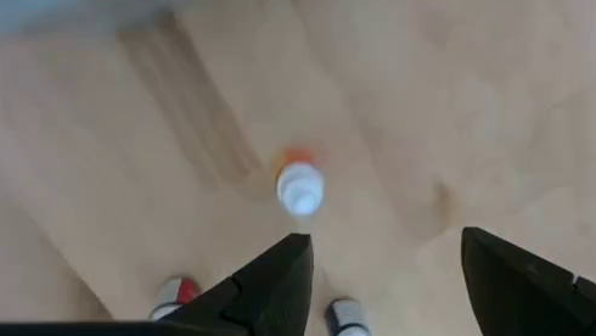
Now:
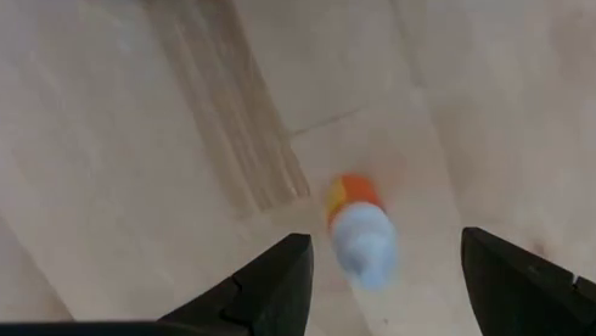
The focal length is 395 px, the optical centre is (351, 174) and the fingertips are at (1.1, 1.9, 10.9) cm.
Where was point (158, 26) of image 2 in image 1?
[132, 54]
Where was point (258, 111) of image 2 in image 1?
[215, 109]
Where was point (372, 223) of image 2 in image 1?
[308, 176]
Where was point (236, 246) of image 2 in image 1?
[210, 213]
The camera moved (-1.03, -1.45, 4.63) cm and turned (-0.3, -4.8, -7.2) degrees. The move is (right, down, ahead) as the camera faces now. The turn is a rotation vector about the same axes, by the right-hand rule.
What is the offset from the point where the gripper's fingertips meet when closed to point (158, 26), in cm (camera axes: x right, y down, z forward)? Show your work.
In image 1: (132, 54)
Lens distortion: small
Without the rotation = (132, 54) rotated by (0.3, 4.8, 7.2) degrees = (189, 33)
Shift in x = 189 − 158 = 31 px
Pixels from centre = 189 − 351 = -162 px
Depth = (focal length × move right − pixels from centre × move ahead) / shift = (395 × (-1.03) − (-162) × 4.63) / 31 = (-406.85 − (-750.06)) / 31 = 343.21 / 31 = 11.1 cm
Right of the camera = (x − centre x) × depth / focal length = (158 − 351) × 11.1 / 395 = -5.4 cm
Down from the camera = (y − centre y) × depth / focal length = (26 − 174) × 11.1 / 395 = -4.2 cm
From the fingertips = (right, down, depth) − fingertips = (-5.4, -4.2, 11.1) − (1.1, 1.9, 10.9) = (-6.5, -6.1, 0.2) cm
Would closing now pinch that exact spot? no
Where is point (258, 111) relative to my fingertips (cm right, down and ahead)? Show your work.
In image 1: (215, 109)
Lens distortion: small
Without the rotation = (215, 109) rotated by (0.3, 4.8, 7.2) degrees = (260, 94)
Shift in y = 94 − 111 = -17 px
Pixels from centre = 94 − 174 = -80 px
Depth = (focal length × move down − pixels from centre × move ahead) / shift = (395 × (-1.45) − (-80) × 4.63) / (-17) = (-572.75 − (-370.4)) / (-17) = -202.35 / (-17) = 11.9 cm
Right of the camera = (x − centre x) × depth / focal length = (258 − 351) × 11.9 / 395 = -2.8 cm
Down from the camera = (y − centre y) × depth / focal length = (111 − 174) × 11.9 / 395 = -1.9 cm
From the fingertips = (right, down, depth) − fingertips = (-2.8, -1.9, 11.9) − (1.1, 1.9, 10.9) = (-3.9, -3.8, 1.0) cm
Would closing now pinch that exact spot? no
